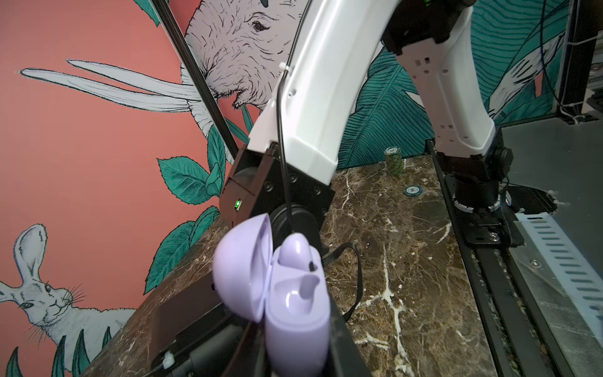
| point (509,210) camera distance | 372 mm |
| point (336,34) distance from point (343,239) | 403 mm |
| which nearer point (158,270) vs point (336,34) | Point (336,34) |
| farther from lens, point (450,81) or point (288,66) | Point (450,81) |
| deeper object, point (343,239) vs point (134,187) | Point (134,187) |
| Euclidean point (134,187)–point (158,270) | 241 mm |
